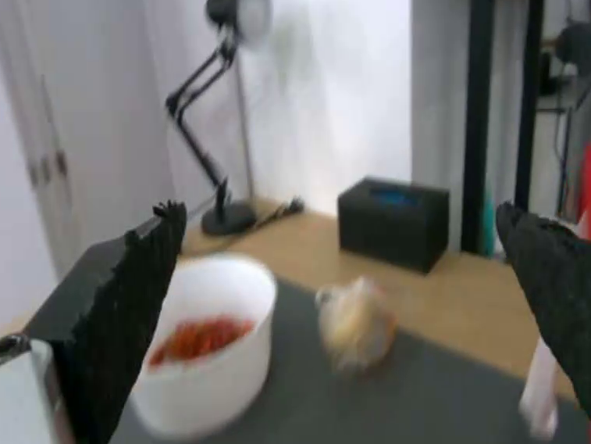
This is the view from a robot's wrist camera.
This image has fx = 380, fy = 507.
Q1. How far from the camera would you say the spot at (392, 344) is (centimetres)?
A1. The camera sees the spot at (392, 344) at a depth of 58.2cm.

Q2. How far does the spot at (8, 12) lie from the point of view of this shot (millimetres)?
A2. Seen from the camera, the spot at (8, 12) lies at a depth of 901mm.

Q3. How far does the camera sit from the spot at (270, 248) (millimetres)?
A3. The range from the camera to the spot at (270, 248) is 896mm.

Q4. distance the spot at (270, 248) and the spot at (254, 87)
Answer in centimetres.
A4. As the crow flies, the spot at (270, 248) to the spot at (254, 87) is 39.0cm.

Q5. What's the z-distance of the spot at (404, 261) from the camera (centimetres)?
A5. Along the camera's viewing axis, the spot at (404, 261) is 74.1cm out.

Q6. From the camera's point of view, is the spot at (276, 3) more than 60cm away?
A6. yes

